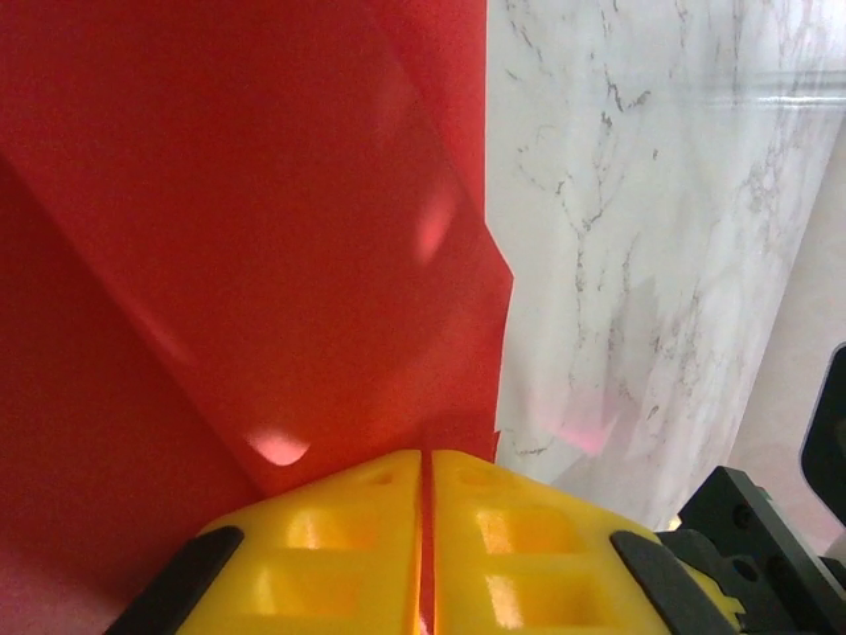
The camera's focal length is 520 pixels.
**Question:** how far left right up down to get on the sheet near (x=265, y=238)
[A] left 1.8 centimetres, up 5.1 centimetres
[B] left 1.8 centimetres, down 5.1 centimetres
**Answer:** A

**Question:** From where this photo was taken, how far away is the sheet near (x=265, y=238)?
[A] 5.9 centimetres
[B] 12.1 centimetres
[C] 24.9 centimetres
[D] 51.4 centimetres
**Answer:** A

